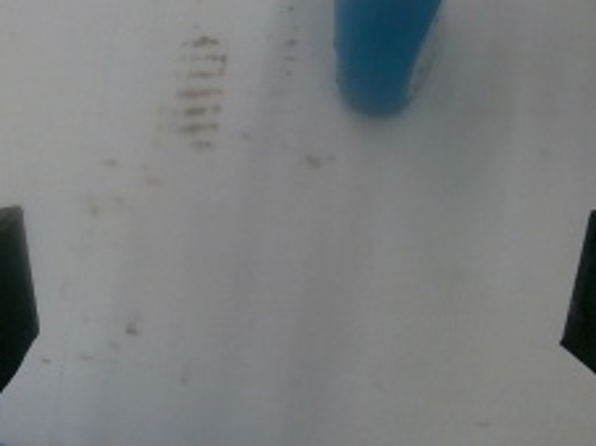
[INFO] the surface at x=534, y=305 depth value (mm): 309
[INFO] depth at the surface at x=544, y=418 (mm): 301
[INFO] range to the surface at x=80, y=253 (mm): 337
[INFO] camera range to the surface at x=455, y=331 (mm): 310
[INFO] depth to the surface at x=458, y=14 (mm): 334
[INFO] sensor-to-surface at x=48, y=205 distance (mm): 343
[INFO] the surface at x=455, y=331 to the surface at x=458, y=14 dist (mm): 179
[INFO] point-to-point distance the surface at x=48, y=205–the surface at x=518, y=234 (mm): 274
